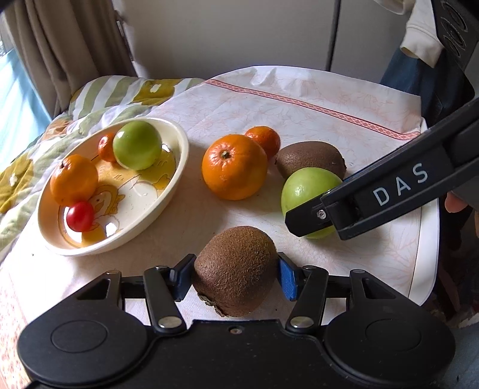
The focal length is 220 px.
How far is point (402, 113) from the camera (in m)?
0.228
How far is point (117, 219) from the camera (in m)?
0.200
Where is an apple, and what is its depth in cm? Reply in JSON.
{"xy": [308, 191], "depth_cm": 15.1}
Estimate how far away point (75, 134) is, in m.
0.631
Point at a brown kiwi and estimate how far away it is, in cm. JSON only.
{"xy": [235, 271], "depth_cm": 11.9}
